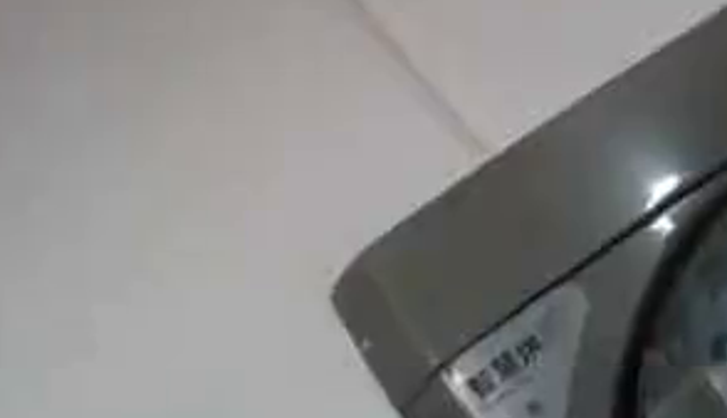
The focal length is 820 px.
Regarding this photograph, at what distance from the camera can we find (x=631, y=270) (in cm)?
63.2

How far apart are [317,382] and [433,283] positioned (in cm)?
83.1

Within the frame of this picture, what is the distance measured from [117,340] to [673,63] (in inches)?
48.71

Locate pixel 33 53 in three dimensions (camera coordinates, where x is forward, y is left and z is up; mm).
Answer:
(2222, 837, 392)

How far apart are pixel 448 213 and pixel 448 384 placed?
16.2 cm

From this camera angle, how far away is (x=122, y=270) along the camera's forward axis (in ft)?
5.683

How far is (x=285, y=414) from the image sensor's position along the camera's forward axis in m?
1.441

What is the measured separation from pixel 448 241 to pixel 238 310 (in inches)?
37.94

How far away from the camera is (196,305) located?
1.632 metres

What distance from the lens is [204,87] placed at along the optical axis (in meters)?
1.972

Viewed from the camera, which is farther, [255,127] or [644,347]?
[255,127]

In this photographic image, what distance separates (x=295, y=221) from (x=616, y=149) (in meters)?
1.040

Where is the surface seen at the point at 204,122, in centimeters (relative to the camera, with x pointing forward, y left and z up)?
(190.9, 35.3, 19.0)

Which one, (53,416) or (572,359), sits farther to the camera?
(53,416)

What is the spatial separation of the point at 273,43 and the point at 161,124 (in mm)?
322

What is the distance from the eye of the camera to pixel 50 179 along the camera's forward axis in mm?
1941

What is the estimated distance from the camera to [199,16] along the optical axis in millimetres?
2127

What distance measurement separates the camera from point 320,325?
5.008 feet

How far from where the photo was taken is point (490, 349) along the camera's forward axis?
0.628 m

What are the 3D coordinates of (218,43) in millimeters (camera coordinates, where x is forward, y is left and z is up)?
(2048, 340, 393)

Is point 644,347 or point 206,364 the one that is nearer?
point 644,347
